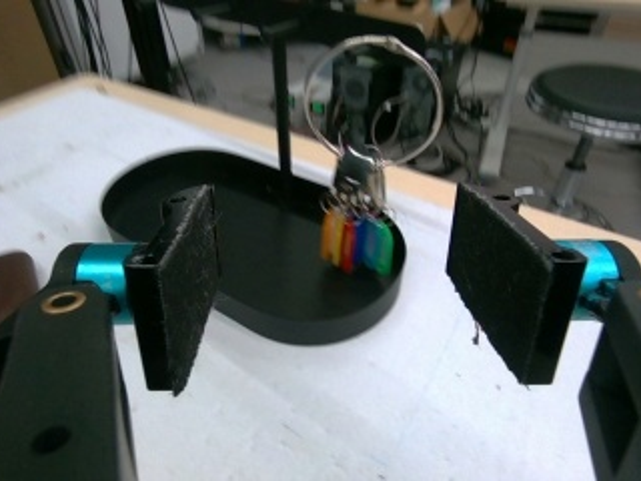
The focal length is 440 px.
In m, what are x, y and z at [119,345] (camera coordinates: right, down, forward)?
(-0.147, 0.077, 0.310)

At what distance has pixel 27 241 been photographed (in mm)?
396

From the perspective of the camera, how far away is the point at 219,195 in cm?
45.0

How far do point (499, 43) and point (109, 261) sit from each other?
307.3cm

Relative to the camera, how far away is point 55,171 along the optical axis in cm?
49.0

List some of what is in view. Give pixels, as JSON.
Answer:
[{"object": "big wire ring", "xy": [373, 95]}]

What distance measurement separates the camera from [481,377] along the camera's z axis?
296 millimetres

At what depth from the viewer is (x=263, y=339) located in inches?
12.46

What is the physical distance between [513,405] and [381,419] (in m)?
0.085

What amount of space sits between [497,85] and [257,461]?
2522 millimetres

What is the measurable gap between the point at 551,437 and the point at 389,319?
0.123 metres

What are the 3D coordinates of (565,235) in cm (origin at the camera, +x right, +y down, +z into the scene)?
(23.1, -0.5, 42.1)

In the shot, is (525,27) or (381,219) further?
(525,27)

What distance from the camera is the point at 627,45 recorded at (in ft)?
4.765

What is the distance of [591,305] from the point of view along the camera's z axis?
85 mm

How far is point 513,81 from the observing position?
163.2 centimetres

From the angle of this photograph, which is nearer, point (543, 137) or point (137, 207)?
point (137, 207)

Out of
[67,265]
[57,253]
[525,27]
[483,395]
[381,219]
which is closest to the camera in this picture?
[67,265]
